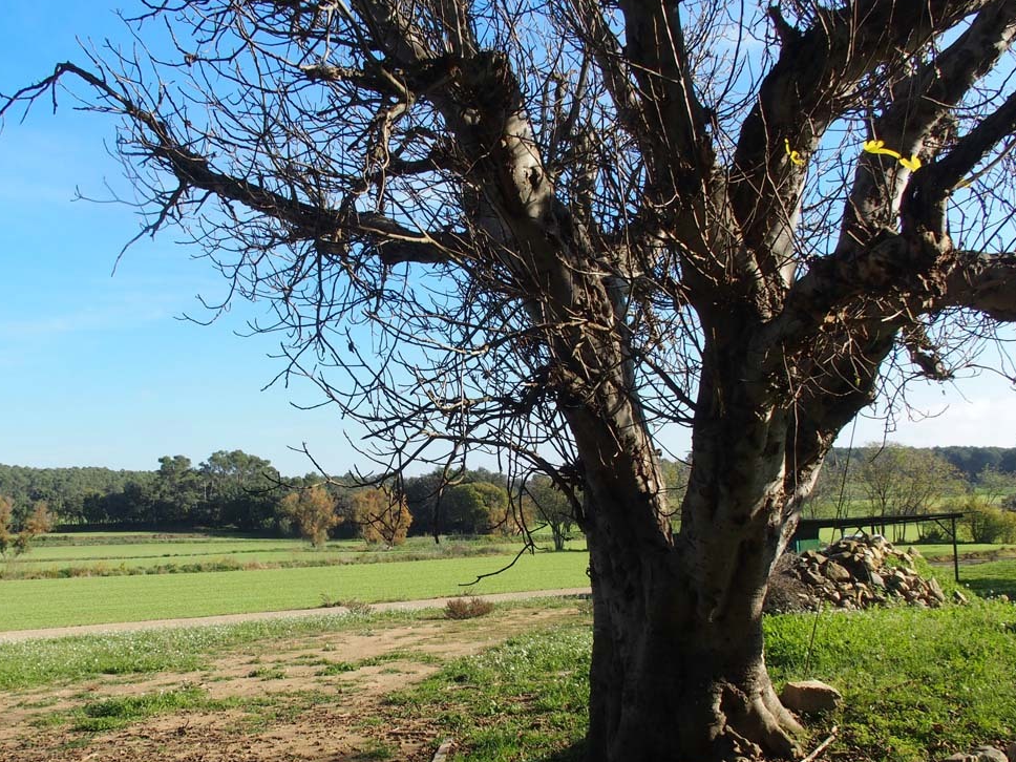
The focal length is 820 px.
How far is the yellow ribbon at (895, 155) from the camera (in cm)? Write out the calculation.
Edge pixels: (863, 142), (921, 167)
Real size ≈ 29.1 cm
Size in the image = √((921 - 863)² + (167 - 142)²) = 63 px
Depth = focal length · real size / size in the image = 820 · 29.1 / 63 = 378.8 cm
